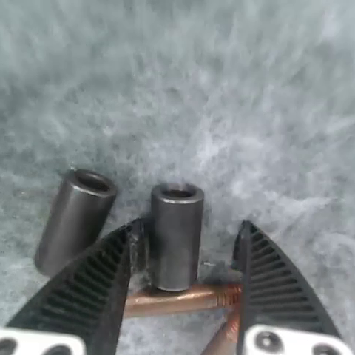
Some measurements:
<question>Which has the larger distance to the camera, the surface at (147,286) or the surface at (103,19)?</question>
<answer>surface at (147,286)</answer>
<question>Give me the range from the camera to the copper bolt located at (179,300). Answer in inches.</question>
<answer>5</answer>
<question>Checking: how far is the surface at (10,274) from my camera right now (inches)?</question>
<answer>5</answer>
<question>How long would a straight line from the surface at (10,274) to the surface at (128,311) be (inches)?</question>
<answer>2</answer>
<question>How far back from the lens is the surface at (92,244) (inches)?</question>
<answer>4</answer>
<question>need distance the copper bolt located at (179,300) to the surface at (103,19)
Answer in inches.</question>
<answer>4</answer>
